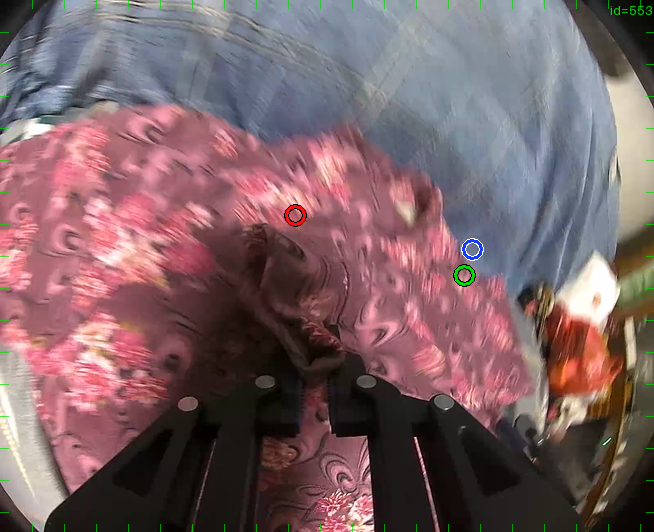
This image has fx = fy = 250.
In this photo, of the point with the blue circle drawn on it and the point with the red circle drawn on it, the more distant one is the point with the blue circle drawn on it.
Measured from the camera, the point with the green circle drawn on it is 274mm away.
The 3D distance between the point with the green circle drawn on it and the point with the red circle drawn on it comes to 229mm.
